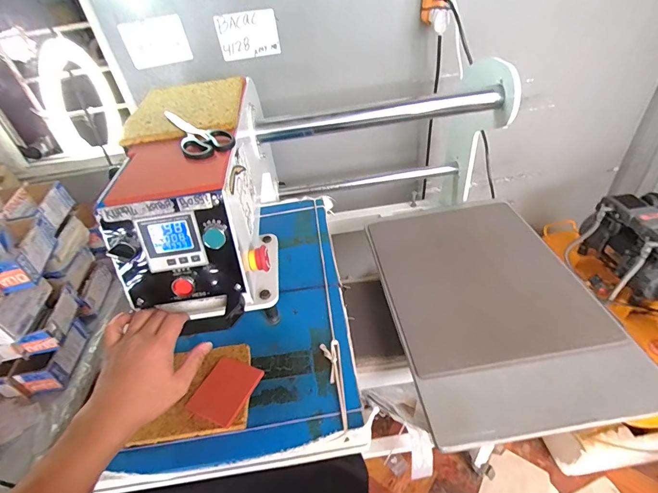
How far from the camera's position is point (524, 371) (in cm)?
64.0

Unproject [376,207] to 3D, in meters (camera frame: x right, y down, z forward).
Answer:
(0.181, -0.148, 1.357)

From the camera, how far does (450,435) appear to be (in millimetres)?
570

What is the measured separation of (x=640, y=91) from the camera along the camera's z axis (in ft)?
4.176

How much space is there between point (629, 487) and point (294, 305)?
1.496 m

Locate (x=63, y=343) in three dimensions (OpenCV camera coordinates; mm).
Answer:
(-637, 233, 861)

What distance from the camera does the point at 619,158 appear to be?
1446mm

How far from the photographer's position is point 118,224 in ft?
1.448

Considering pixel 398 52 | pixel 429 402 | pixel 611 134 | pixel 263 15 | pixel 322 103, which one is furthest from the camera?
pixel 611 134

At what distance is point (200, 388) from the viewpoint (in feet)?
1.840

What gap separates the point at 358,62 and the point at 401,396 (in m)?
1.103

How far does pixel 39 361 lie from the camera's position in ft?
2.851

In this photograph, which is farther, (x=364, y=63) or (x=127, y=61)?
(x=364, y=63)

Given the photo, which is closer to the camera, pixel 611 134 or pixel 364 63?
pixel 364 63

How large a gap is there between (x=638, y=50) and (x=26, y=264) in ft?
6.010

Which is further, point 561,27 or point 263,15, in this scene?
point 561,27

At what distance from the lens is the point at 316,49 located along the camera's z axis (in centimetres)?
106.9

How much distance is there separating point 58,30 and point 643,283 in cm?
188.7

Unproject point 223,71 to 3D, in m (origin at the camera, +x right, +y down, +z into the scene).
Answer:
(-0.308, -0.515, 1.052)

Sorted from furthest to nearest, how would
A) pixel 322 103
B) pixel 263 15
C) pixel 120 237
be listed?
pixel 322 103
pixel 263 15
pixel 120 237

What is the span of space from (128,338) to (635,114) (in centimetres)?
175.6

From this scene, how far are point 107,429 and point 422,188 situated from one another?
3.984ft

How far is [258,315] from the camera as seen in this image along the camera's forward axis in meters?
0.657
